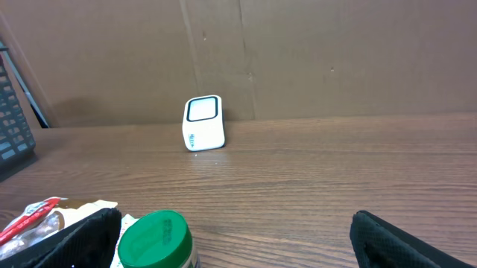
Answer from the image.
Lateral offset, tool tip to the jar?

7.2 centimeters to the left

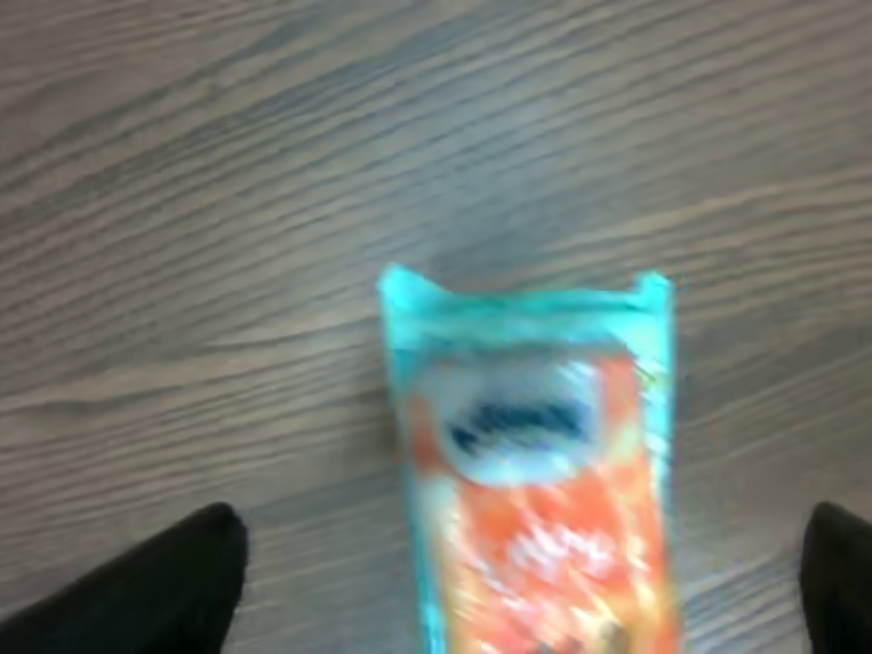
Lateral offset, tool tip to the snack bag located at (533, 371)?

0.5 centimeters to the right

